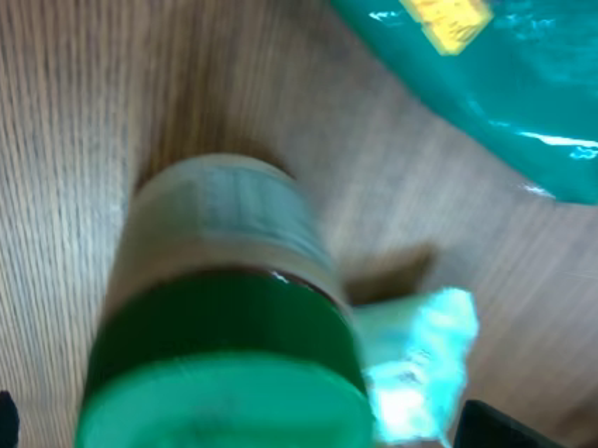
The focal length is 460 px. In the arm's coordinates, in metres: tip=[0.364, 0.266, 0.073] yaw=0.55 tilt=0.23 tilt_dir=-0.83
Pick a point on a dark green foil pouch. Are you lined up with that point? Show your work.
Dark green foil pouch: at (522, 71)
Going straight down, the gripper lands at: (235, 419)
Gap right in the image ≈ 0.078 m
Gap up in the image ≈ 0.051 m
Image right, in the arm's axes = (cos(yaw), sin(yaw)) = (cos(0.55), sin(0.55)) = (0.853, 0.523)
Image up, in the arm's axes = (-sin(yaw), cos(yaw)) = (-0.523, 0.853)
Move = gap right × image right + gap up × image up = 0.078 × (0.853, 0.523) + 0.051 × (-0.523, 0.853) = (0.040, 0.084) m
New position = tip + move = (0.364, 0.266) + (0.040, 0.084) = (0.404, 0.350) m
Length of the move = √(0.040² + 0.084²) = 0.093 m
Lined up (within 0.02 m)? 0.093 ≥ 0.02, so no
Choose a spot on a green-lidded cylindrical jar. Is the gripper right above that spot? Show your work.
Green-lidded cylindrical jar: at (220, 368)
Going straight down, the gripper lands at: (235, 419)
Gap right in the image ≈ -0.003 m
Gap up in the image ≈ 0.023 m
Image right, in the arm's axes = (cos(yaw), sin(yaw)) = (cos(0.55), sin(0.55)) = (0.853, 0.523)
Image up, in the arm's axes = (-sin(yaw), cos(yaw)) = (-0.523, 0.853)
Move = gap right × image right + gap up × image up = -0.003 × (0.853, 0.523) + 0.023 × (-0.523, 0.853) = (-0.015, 0.018) m
New position = tip + move = (0.364, 0.266) + (-0.015, 0.018) = (0.349, 0.284) m
Length of the move = √((-0.015)² + 0.018²) = 0.023 m
Lined up (within 0.02 m)? 0.023 ≥ 0.02, so no
